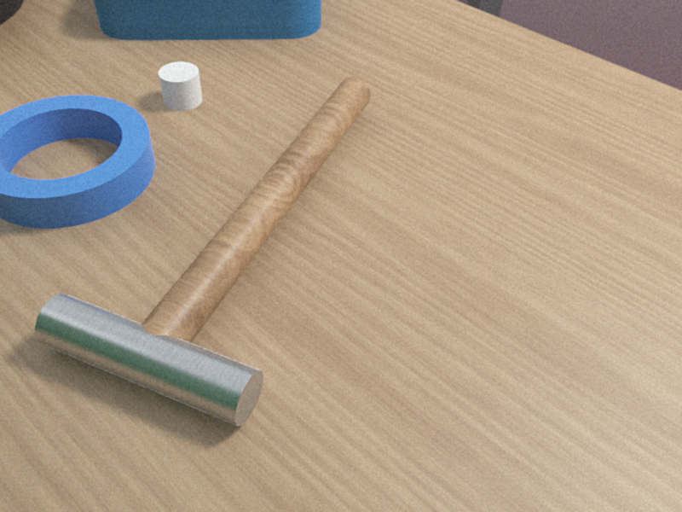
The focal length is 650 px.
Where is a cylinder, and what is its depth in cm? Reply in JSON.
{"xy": [181, 86], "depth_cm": 46.5}
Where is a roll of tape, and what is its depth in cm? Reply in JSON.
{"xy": [81, 189], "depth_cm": 37.6}
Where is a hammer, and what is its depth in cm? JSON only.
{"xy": [204, 288], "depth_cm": 32.7}
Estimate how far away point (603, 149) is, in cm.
46.4
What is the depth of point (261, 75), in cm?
51.9
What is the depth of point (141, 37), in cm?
54.9
